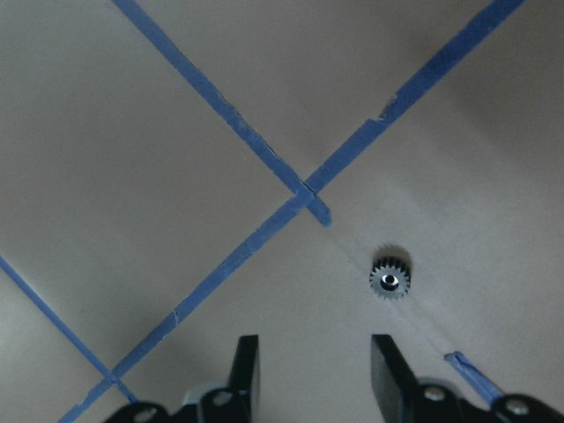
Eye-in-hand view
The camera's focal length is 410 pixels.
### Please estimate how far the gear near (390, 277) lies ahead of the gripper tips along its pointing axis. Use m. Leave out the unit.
0.071

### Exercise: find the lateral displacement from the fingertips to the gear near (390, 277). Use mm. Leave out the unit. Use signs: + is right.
48

